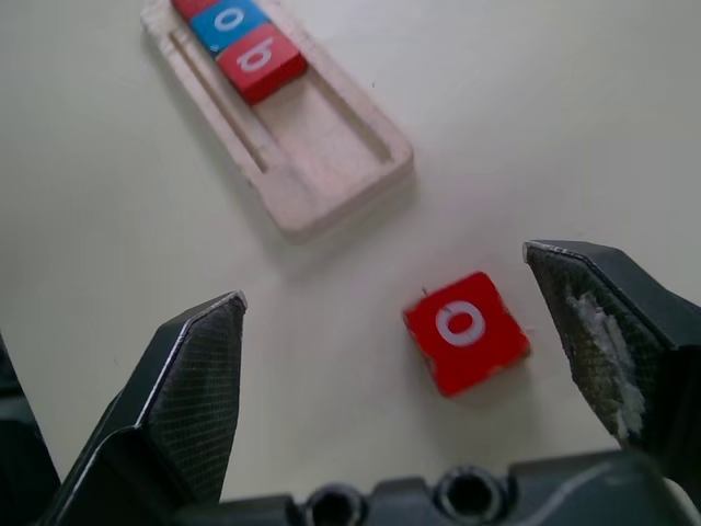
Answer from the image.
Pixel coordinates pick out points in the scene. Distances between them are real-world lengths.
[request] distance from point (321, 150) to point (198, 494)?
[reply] 13.0 cm
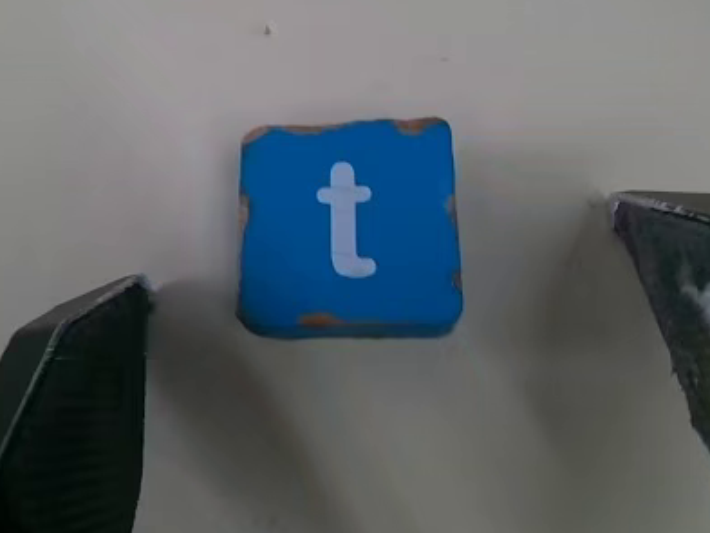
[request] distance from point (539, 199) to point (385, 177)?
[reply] 2.5 cm
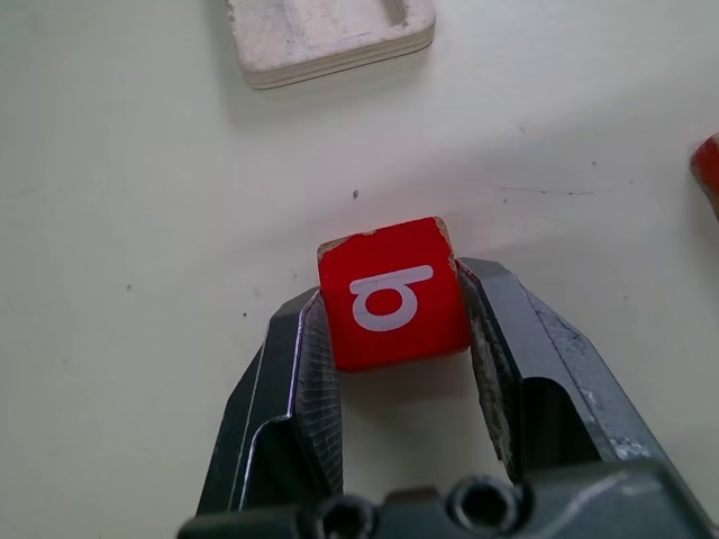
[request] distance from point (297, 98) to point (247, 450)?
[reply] 10.0 cm
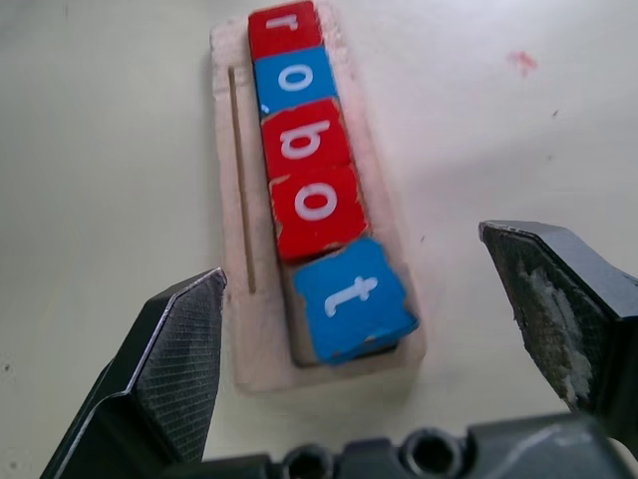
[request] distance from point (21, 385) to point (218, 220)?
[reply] 8.1 cm
